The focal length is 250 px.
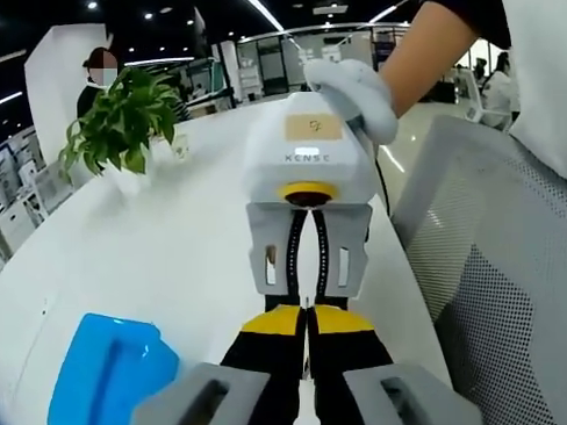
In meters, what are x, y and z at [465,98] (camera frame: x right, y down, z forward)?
(3.757, -2.347, 3.650)

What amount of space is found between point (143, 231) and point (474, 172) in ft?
1.749

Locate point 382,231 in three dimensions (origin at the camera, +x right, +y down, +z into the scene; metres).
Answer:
(0.131, 0.027, 0.307)

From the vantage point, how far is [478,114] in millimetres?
1606

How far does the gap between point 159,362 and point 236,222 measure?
10.12 inches

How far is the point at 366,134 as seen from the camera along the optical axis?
116 mm

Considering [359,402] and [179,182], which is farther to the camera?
[179,182]

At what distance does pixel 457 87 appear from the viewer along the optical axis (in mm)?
3687

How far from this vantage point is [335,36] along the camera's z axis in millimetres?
4484

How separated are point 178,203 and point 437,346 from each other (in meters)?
0.510

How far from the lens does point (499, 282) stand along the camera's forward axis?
0.506ft

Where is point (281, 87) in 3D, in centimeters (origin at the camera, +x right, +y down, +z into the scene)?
(-8.2, -284.5, 510.3)

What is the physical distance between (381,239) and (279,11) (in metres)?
5.780

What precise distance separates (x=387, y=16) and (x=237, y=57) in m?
3.749

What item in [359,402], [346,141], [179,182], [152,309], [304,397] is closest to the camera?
[359,402]

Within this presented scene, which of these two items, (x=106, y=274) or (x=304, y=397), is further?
(x=106, y=274)

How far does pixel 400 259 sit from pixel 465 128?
0.171m

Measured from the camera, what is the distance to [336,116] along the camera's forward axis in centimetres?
10.5

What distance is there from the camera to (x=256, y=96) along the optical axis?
5.182 metres

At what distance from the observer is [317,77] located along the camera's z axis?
0.361 ft

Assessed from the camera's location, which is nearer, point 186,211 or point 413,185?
point 413,185

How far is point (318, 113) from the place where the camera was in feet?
0.347

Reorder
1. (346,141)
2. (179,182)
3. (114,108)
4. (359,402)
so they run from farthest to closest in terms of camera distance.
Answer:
1. (179,182)
2. (114,108)
3. (346,141)
4. (359,402)
